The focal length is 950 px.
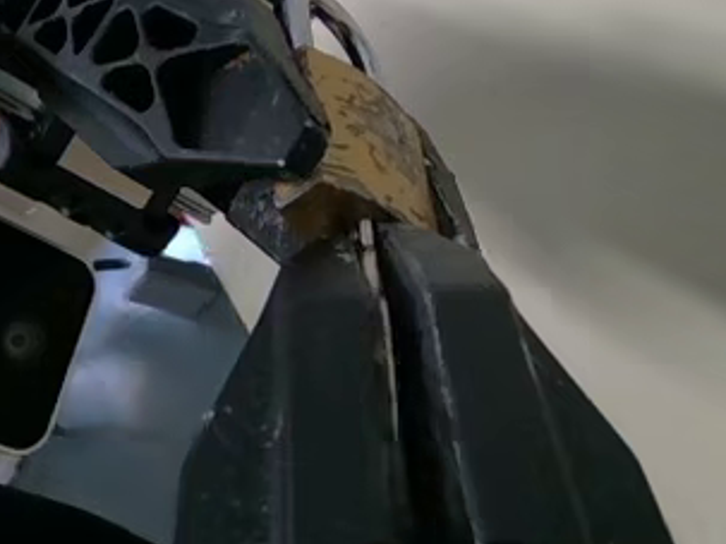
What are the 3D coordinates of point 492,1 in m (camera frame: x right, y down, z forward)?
(0.037, -0.079, 0.272)

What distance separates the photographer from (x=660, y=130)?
0.684 ft

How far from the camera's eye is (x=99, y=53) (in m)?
0.121

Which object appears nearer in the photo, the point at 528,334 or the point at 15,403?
the point at 528,334

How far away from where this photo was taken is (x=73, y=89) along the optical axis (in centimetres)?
12.8

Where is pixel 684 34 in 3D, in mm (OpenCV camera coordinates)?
(70, -52, 210)

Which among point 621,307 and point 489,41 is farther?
point 489,41

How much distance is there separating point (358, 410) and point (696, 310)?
0.141 metres

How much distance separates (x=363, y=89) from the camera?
126mm

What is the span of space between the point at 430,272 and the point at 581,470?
21 mm

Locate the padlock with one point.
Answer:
[358, 147]

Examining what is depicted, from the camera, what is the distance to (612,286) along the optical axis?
0.210 m

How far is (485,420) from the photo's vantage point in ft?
0.219

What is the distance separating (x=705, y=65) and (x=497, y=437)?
6.31 inches

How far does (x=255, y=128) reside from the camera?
0.333ft

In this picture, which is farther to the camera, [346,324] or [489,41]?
[489,41]

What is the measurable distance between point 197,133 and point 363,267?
0.036 meters

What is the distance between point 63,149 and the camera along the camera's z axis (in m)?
0.158
